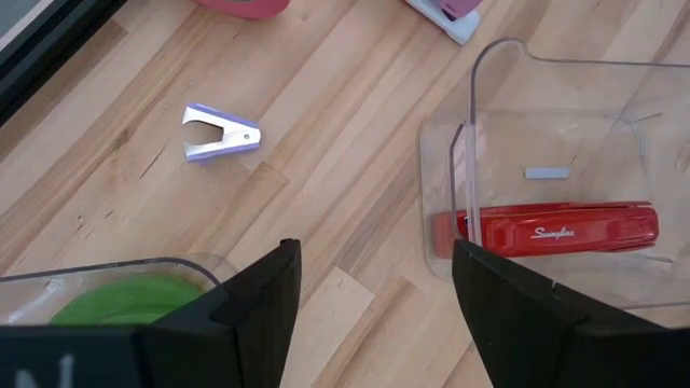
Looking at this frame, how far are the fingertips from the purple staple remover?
0.185 m.
